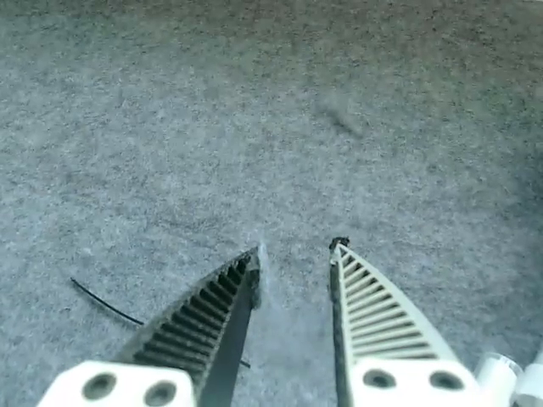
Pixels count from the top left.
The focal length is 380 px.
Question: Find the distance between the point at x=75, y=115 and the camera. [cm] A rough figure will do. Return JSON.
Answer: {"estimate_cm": 27}

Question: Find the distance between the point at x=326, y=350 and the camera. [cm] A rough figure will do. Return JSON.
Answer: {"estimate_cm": 19}

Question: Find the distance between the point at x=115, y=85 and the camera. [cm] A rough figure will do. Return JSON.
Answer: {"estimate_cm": 29}

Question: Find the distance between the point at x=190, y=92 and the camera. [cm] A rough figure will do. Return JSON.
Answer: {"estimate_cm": 28}

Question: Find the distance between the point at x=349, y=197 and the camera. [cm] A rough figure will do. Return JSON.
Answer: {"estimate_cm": 23}

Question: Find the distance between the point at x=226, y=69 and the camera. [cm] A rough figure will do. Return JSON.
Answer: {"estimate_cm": 29}

